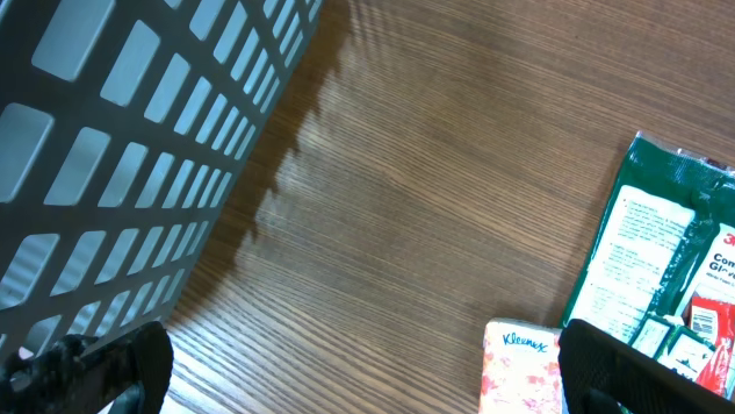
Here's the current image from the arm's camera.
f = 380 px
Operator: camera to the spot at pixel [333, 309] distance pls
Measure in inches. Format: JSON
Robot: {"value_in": 11.8}
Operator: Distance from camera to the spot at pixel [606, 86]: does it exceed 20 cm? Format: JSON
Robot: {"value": true}
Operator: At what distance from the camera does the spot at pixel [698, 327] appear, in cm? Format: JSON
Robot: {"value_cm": 26.8}
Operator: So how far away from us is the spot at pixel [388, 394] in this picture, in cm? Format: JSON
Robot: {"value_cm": 29.3}
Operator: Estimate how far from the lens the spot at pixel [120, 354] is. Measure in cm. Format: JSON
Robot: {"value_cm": 7.7}
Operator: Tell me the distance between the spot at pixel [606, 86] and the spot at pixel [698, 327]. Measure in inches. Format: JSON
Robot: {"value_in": 7.6}
